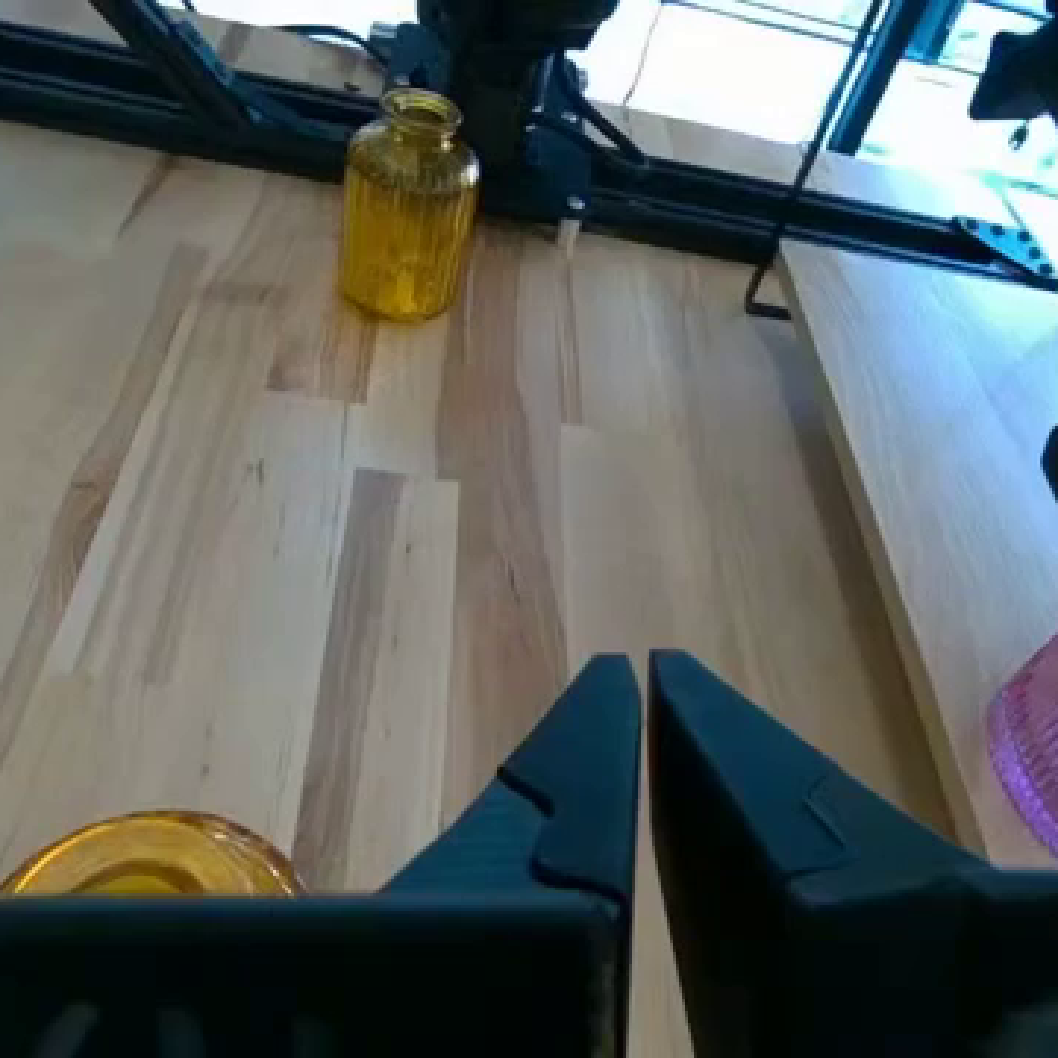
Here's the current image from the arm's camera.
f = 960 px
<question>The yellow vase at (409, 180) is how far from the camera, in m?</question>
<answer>I'd estimate 0.420 meters.</answer>
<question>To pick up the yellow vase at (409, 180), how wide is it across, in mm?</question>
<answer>That'd be about 58 millimeters.</answer>
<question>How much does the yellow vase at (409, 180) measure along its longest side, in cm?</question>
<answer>Estimated 10.2 centimeters.</answer>
